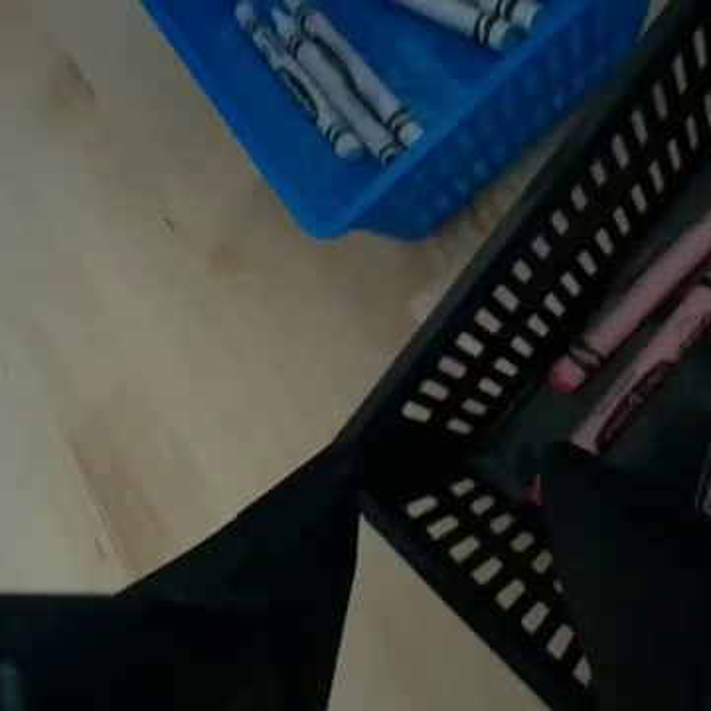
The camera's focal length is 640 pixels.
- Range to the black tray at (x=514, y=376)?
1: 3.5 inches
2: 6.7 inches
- 2
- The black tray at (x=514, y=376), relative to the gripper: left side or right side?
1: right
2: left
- 1
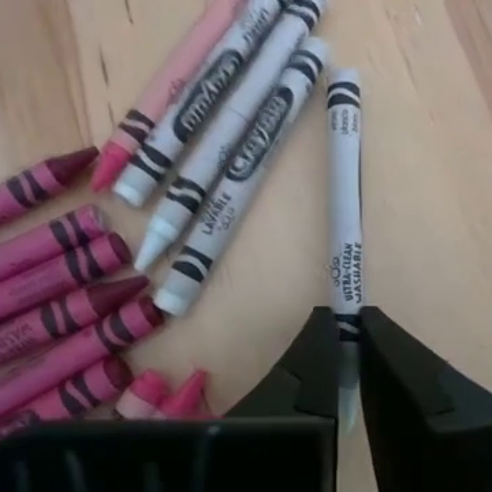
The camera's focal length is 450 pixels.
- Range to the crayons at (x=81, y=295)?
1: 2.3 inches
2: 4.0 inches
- 2
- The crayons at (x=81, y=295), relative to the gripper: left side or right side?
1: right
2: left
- 2
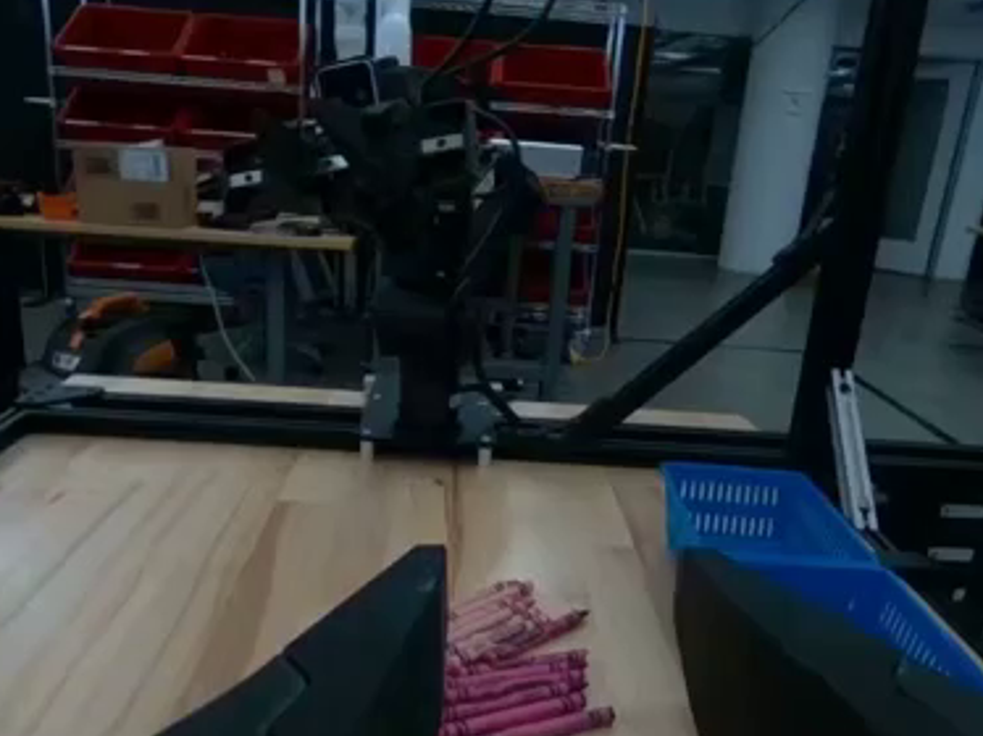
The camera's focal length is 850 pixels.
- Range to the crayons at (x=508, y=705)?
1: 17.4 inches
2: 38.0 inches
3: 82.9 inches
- 1
